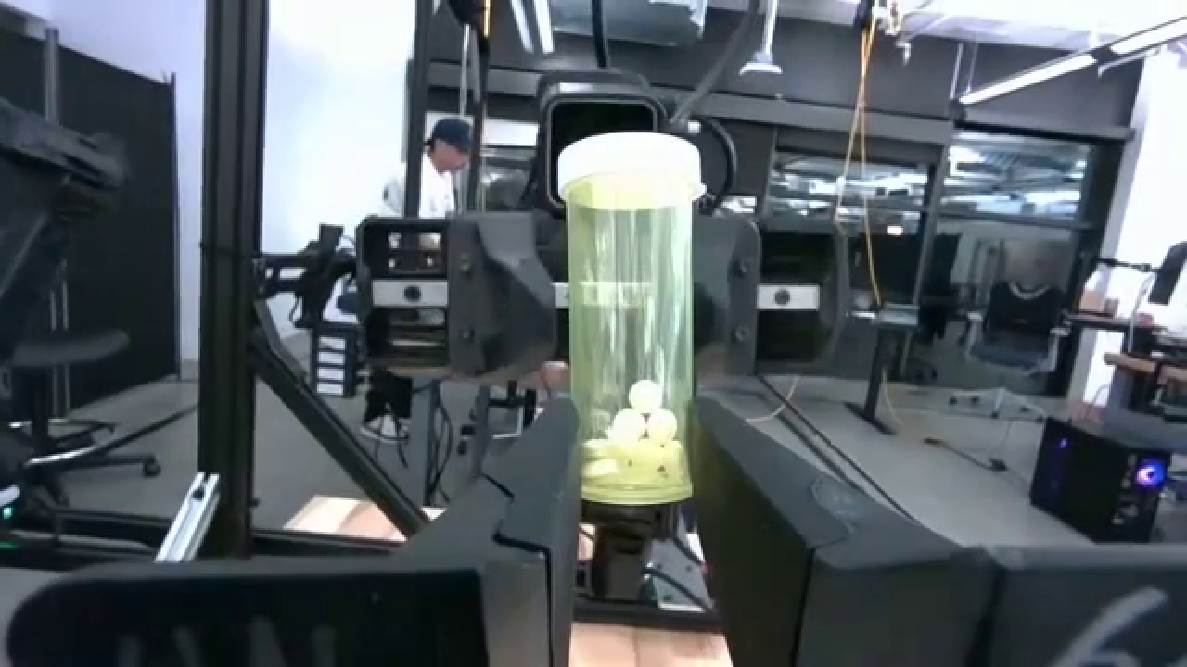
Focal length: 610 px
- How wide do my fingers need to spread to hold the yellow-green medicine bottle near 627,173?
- 21 mm
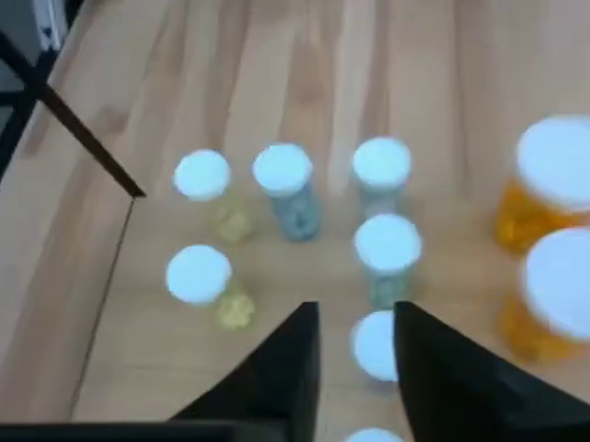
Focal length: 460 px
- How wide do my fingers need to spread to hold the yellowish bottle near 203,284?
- 22 mm
